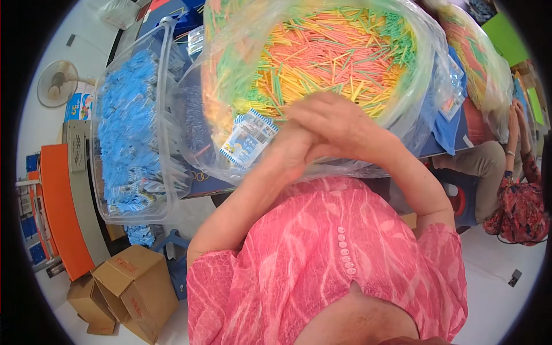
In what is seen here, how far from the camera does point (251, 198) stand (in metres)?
0.25

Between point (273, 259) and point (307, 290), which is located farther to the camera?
point (273, 259)

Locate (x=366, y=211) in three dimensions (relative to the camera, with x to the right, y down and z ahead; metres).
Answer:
(0.130, 0.061, 0.268)

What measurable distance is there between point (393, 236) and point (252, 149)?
0.28 metres

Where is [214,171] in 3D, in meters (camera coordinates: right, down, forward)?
(-0.138, -0.006, 0.315)

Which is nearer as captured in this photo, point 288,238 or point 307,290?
point 307,290

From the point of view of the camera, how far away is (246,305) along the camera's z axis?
15.0cm

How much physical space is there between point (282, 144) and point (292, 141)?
15mm

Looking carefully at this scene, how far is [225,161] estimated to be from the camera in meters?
0.36

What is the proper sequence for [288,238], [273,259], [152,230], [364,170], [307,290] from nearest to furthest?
[307,290] → [273,259] → [288,238] → [364,170] → [152,230]

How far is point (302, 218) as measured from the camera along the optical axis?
0.840ft

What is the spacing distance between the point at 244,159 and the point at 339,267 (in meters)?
0.25

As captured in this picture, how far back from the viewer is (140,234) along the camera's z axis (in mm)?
887

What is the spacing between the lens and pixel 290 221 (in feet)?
0.83

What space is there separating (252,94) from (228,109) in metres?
0.06

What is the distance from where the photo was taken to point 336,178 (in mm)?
327

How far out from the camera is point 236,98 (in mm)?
311

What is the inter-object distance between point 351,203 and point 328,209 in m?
0.05

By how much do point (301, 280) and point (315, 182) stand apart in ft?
0.59

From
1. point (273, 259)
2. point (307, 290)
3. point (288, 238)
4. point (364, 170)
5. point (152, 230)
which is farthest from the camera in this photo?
point (152, 230)

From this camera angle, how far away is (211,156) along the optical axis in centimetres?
34.9

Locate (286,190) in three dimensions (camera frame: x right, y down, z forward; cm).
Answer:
(-0.1, 2.9, 31.7)

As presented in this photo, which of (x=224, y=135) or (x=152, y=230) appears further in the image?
(x=152, y=230)
